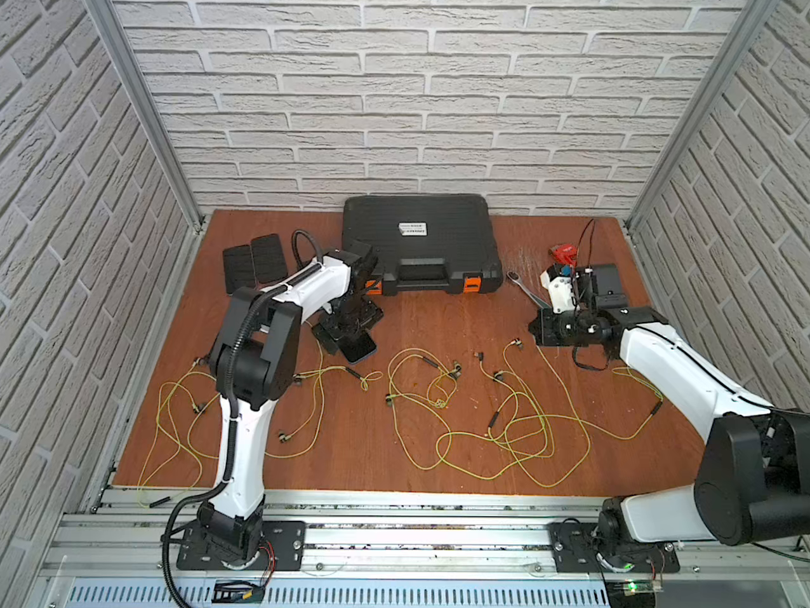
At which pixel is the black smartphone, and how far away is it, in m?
(268, 265), 1.151 m
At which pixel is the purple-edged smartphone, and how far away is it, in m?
(239, 263), 1.132 m
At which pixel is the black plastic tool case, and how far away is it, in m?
(413, 237), 1.099 m
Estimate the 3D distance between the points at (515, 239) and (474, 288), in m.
0.236
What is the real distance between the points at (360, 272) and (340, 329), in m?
0.171
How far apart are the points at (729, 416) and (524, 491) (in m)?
0.443
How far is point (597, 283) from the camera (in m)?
0.700
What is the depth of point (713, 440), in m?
0.453
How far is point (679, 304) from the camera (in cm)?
108.0
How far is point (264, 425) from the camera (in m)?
0.623
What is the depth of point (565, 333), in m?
0.771
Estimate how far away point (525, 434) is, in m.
0.875
